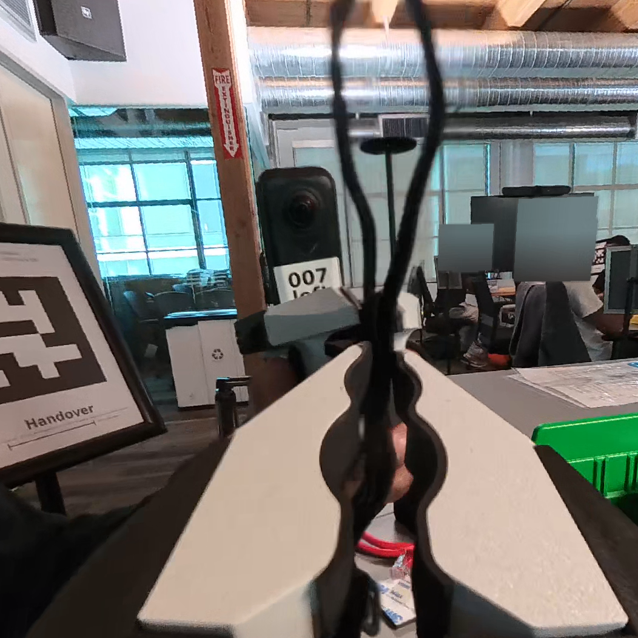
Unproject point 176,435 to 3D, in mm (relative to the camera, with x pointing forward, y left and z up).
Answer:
(3459, 945, -848)

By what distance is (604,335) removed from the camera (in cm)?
215.3

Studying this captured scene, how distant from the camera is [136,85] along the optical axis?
4329 mm

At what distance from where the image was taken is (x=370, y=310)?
14.9 cm

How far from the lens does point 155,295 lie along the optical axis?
15.472 feet

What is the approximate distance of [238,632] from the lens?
0.060m

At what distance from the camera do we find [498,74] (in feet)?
15.316

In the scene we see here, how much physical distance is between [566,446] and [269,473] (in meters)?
0.252

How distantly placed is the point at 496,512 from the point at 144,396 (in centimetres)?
70.6

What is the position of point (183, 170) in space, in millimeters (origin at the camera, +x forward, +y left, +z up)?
(5157, 1198, 1318)

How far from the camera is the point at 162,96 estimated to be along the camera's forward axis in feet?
14.206

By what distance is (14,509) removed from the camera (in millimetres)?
374

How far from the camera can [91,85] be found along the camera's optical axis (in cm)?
433.1

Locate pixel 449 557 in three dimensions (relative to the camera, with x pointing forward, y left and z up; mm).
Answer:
(67, -20, -36)
